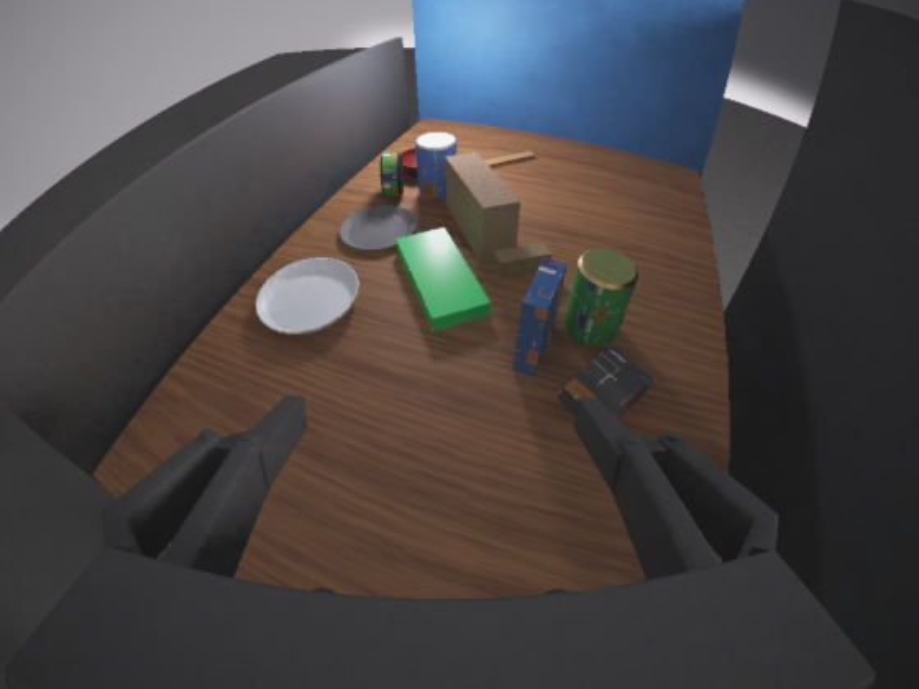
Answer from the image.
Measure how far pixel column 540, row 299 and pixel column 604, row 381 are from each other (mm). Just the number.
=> 125
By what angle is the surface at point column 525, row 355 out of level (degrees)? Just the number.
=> 90
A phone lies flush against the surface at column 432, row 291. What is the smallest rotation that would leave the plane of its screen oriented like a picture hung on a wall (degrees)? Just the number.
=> 89
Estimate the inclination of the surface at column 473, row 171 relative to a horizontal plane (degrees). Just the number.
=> 0
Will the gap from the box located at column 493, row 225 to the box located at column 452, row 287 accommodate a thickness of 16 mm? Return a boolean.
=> True
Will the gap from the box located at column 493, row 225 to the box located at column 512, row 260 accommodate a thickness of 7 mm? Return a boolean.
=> True
